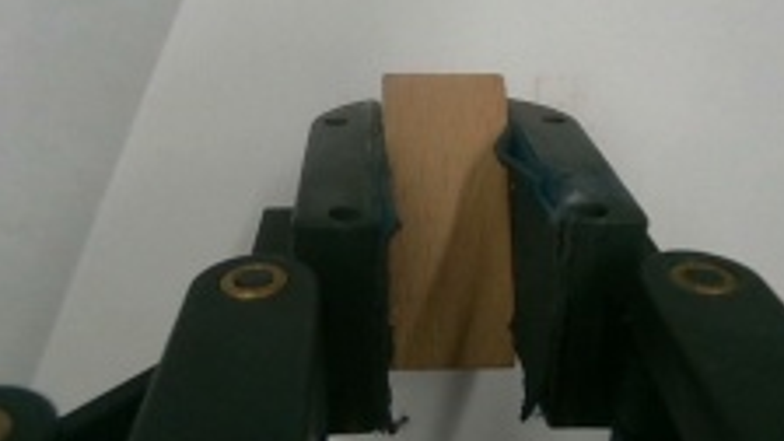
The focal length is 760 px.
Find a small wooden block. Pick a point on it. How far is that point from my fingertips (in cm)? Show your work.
Where the fingertips would meet: at (433, 184), depth ≈ 10.8 cm
Small wooden block: at (442, 106), depth ≈ 10.3 cm
Ahead = object depth - fingertip depth = 10.3 - 10.8 = -0.5 cm
Right of the fingertips ≈ 0.1 cm
Down from the fingertips ≈ -1.0 cm
Total distance = √(ahead² + right² + down²) = √((-0.5)² + 0.1² + (-1.0)²) = 1.1 cm
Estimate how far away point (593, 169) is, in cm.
9.1
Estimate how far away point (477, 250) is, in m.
0.102
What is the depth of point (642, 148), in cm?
12.1
